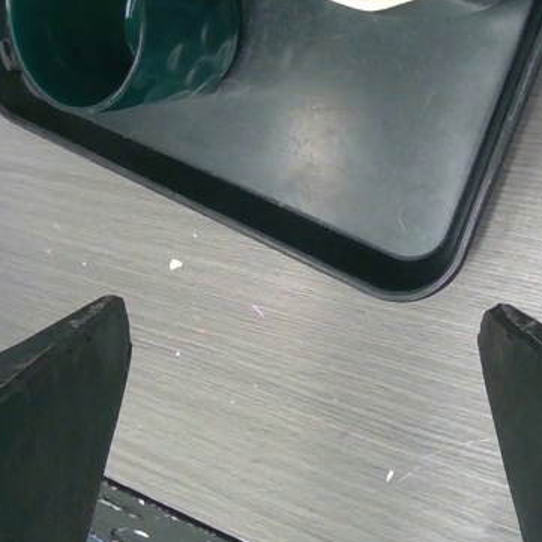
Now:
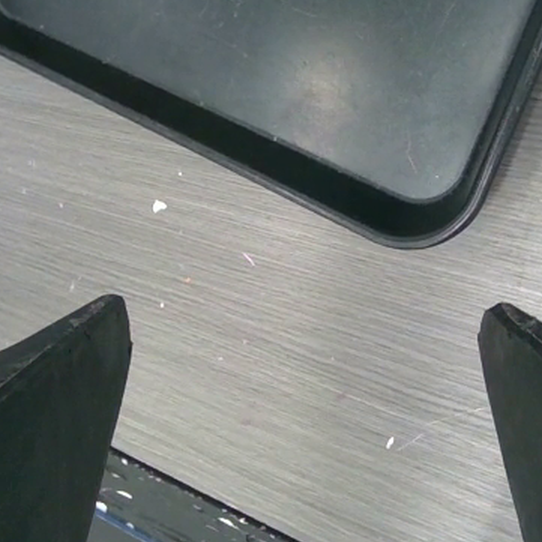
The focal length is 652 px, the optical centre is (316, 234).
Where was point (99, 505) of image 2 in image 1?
[117, 541]
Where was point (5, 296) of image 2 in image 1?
hidden
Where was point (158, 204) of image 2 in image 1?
[174, 263]
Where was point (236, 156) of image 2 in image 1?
[247, 221]
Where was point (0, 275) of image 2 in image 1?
[24, 328]
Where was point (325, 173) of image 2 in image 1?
[325, 234]
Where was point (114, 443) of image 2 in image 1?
[132, 485]
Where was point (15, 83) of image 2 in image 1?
[43, 154]
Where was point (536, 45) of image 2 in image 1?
[503, 130]
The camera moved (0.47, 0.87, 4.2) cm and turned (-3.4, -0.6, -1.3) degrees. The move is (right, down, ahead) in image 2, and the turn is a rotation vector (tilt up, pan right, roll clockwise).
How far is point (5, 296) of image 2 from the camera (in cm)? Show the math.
Match in image 1: hidden, so can't triangulate
Depth ~ 47.4 cm
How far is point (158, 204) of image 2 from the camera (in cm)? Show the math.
Match in image 1: (174, 263)
Lens distortion: small
With the camera's turn undone = (174, 263) rotated by (3.4, 0.6, 1.3) degrees = (181, 221)
Disparity in x = 181 - 158 = 23 px
Pixels from centre = 181 - 316 = -135 px
Depth = (focal length * move right - pixels from centre * move ahead) / disparity = (652 * 0.47 - (-135) * 4.2) / 23 = (306.44 - (-567)) / 23 = 873.44 / 23 = 38.0 cm
